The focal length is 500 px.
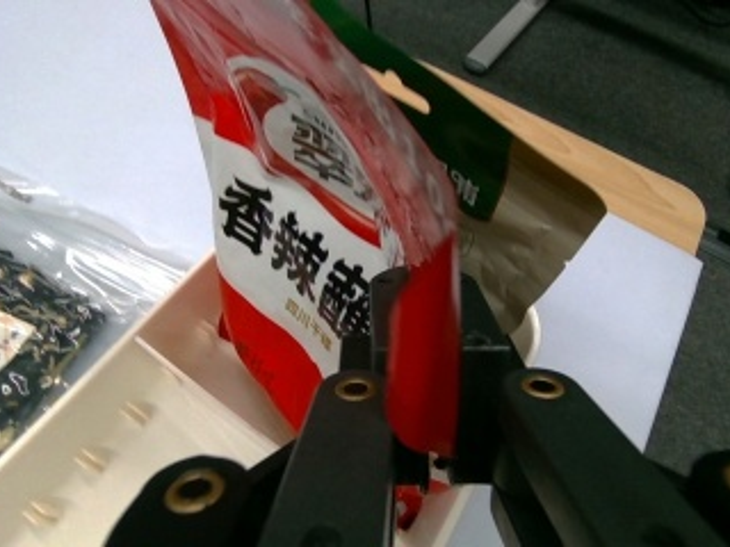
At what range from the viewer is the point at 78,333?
0.823 feet

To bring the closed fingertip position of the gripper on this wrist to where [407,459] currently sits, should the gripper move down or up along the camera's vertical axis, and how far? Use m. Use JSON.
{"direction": "down", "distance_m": 0.020}

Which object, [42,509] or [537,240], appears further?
[42,509]

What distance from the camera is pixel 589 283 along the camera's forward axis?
30.1 cm

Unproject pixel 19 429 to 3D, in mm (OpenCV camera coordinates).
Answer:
(-157, 71, 227)

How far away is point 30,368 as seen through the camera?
240mm

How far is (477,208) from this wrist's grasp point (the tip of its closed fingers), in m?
0.04

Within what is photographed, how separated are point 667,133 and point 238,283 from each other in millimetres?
1508

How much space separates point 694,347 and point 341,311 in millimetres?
1178

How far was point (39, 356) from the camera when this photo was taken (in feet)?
0.80

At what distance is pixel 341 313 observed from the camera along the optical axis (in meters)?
0.16

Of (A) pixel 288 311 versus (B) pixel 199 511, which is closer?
(B) pixel 199 511

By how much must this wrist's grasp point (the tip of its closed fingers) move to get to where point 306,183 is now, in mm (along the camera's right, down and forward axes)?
(-28, -32, 30)

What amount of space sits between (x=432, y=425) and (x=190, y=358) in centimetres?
20.7

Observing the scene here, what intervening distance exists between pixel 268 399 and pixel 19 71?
29.8cm

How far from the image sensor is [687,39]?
1552mm

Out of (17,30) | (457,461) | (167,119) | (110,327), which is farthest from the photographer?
(17,30)

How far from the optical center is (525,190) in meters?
0.13

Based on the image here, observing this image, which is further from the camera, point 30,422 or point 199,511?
point 30,422

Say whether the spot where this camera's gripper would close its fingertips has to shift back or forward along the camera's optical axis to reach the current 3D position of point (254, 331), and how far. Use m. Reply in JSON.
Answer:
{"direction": "forward", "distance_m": 0.094}

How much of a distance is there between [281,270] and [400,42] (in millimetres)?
1448

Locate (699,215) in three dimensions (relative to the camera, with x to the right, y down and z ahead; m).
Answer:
(0.248, -0.043, 0.359)

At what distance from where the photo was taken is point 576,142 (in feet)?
1.25

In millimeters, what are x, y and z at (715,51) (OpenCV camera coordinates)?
(1116, -709, 1538)

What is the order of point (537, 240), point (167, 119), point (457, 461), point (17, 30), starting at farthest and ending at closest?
point (17, 30) > point (167, 119) > point (537, 240) > point (457, 461)

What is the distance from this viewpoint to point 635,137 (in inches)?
52.44

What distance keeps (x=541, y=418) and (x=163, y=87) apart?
0.36 metres
